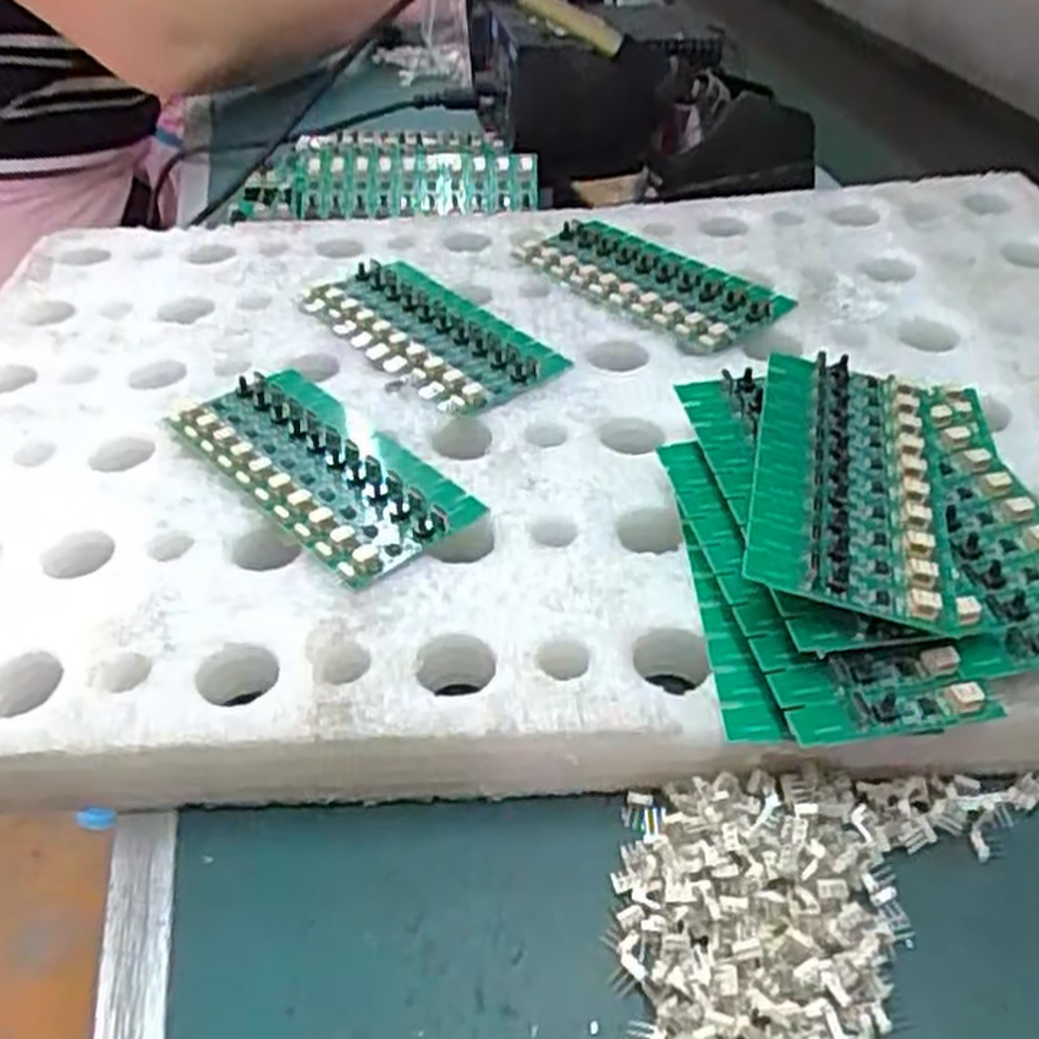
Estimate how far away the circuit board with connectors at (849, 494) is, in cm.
34.5
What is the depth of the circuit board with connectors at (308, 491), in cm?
40.2
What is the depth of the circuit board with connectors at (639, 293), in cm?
50.8
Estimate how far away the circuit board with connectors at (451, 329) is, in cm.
48.0
